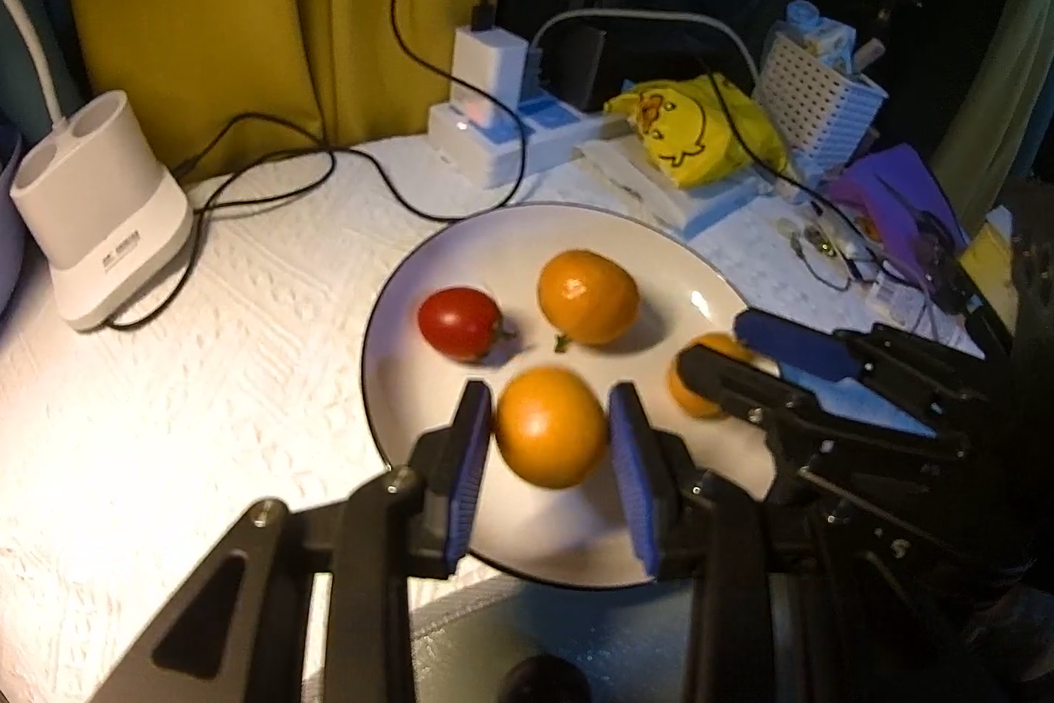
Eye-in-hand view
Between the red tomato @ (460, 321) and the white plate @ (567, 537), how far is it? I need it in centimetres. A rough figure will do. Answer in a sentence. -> The direct distance between the white plate @ (567, 537) and the red tomato @ (460, 321) works out to 9 cm.
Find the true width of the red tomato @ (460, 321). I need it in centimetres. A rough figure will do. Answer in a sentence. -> Width-wise, the red tomato @ (460, 321) comes in at 3 cm.
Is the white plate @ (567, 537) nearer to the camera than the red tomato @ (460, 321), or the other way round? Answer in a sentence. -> Comparing how far the red tomato @ (460, 321) and the white plate @ (567, 537) are from the camera, the nearer is the white plate.
